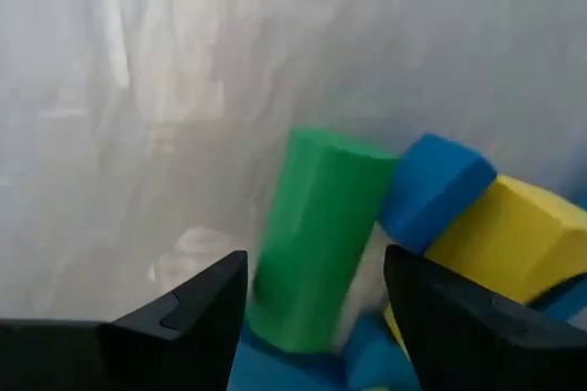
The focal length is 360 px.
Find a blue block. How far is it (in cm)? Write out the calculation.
Position in the image: (445, 175)
Edges: (385, 231), (468, 149)
Apparent size = √((468 - 385)² + (231 - 149)²) = 117 px
True size ≈ 2.9 cm
Depth = focal length × true size / apparent size = 360 × 2.9 / 117 = 8.9 cm
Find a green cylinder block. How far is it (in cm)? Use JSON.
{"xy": [337, 171], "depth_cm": 8.5}
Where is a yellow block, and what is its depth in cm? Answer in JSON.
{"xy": [525, 241], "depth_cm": 8.7}
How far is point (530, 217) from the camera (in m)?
0.087
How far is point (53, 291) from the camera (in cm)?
12.6
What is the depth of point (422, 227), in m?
0.093
